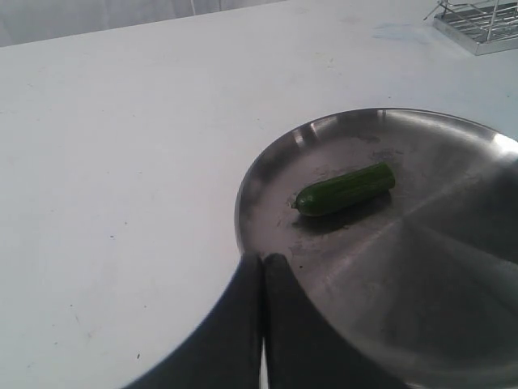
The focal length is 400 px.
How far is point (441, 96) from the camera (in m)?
0.435
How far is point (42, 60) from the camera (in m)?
0.593
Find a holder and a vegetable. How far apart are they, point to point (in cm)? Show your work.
Holder: at (477, 24), depth ≈ 57.1 cm
Vegetable: at (344, 189), depth ≈ 30.6 cm
Gap in the image plane ≈ 33.3 cm
Depth gap = 57.1 − 30.6 = 26.5 cm
Straight-line distance = √(gap in the image plane² + depth gap²) = √(33.3² + 26.5²) = 42.6 cm
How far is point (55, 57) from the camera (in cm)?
60.0
